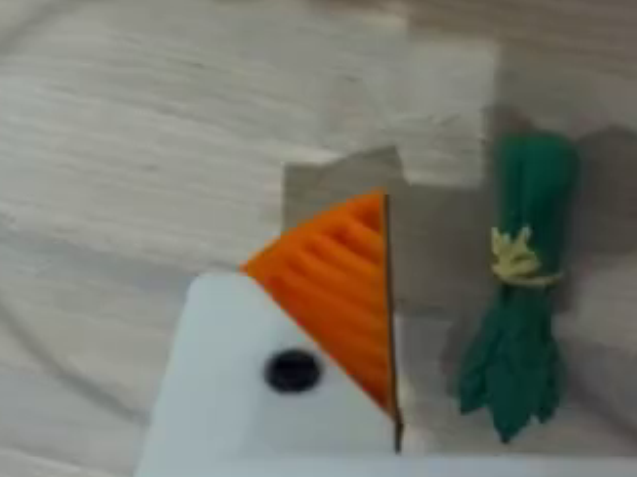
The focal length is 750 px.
Prompt: Where in the image do you see a green vegetable, and how far from the camera (in inches)? Write "n/a" for anything that's not in the picture.
Response: (521, 293), 9.1 inches

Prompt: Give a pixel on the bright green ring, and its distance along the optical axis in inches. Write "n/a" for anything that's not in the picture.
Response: n/a

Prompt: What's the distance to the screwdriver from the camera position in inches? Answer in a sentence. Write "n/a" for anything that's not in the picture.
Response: n/a

